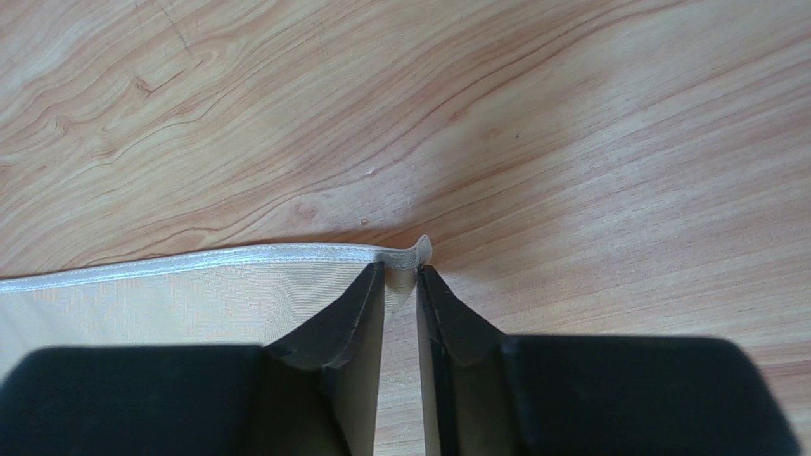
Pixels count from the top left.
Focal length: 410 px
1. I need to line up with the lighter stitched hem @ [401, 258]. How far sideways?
Something like 0.001 m right.
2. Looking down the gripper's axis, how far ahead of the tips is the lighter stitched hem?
Still 0.008 m.
